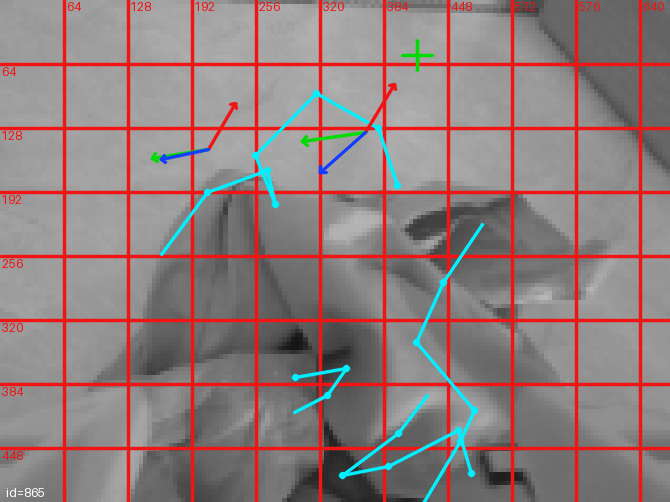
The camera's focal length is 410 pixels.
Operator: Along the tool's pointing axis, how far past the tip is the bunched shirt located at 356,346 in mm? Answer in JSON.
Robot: {"estimate_mm": 75}
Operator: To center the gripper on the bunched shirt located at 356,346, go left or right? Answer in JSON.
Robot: {"estimate": "right"}
